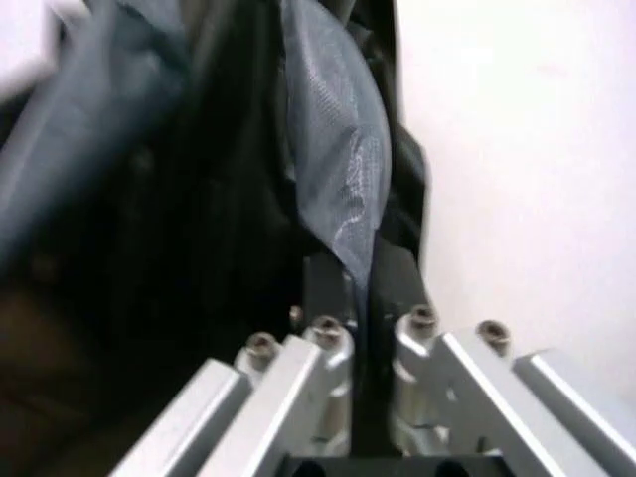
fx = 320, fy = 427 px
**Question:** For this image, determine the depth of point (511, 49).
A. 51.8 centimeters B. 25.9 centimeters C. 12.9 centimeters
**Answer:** B

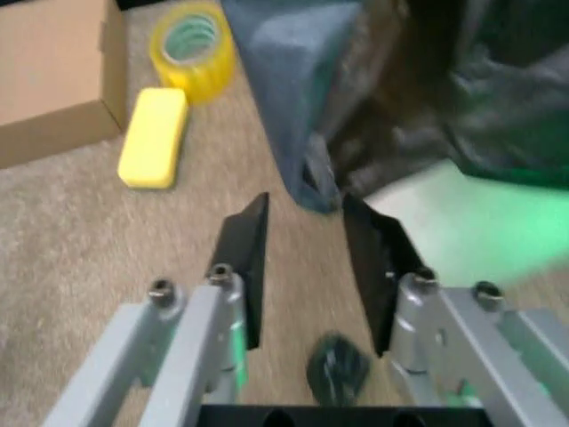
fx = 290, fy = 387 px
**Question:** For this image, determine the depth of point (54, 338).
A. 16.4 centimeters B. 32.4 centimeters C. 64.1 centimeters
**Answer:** B

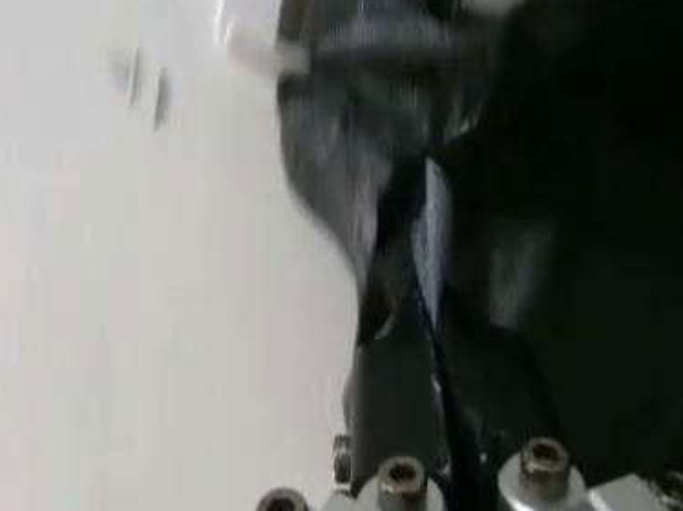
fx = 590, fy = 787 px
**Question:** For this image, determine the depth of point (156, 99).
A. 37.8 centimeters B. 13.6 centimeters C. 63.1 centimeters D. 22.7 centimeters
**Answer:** D

